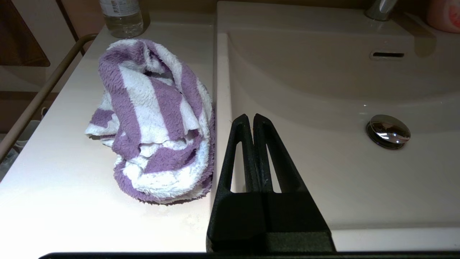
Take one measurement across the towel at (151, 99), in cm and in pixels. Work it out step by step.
Actual span ~ 16.7 cm
Endpoints: (146, 201), (154, 42)
Span in pixels = sqrt((154 - 146)**2 + (201 - 42)**2) = 159 px
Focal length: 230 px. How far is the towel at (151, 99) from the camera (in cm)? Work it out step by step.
Distance from the camera = focal length * actual span / span in pixels = 230 * 16.7 / 159 = 24.2 cm
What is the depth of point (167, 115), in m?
0.22
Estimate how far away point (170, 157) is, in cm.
21.0
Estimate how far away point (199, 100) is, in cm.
23.3
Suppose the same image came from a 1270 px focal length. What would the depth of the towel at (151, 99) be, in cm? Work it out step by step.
Distance from the camera = focal length * actual span / span in pixels = 1270 * 16.7 / 159 = 133.4 cm
